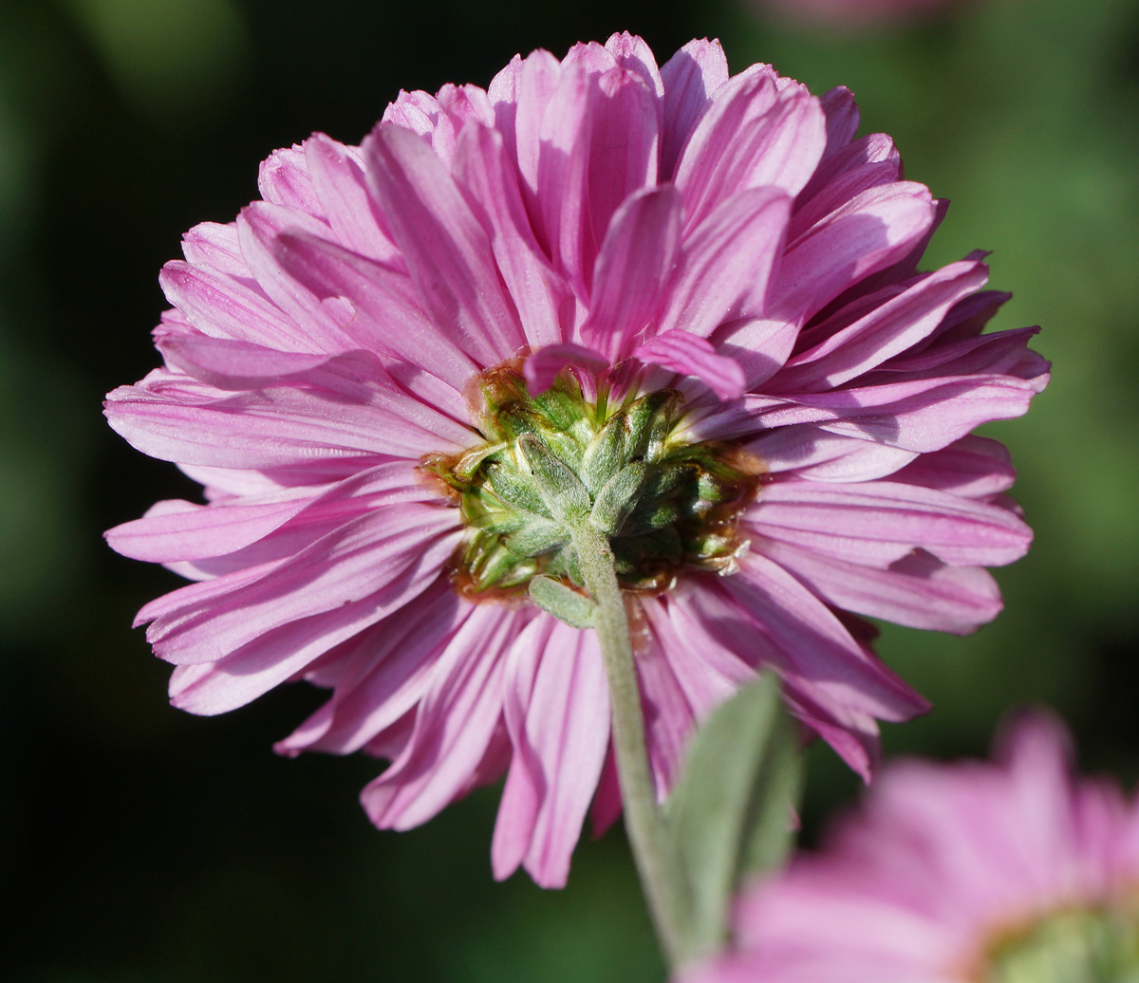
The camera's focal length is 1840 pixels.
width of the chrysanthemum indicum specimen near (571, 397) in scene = 59 mm
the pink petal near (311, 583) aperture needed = 4 mm
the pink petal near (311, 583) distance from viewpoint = 117 mm
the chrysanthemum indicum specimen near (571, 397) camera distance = 116 mm
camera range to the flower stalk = 96 mm
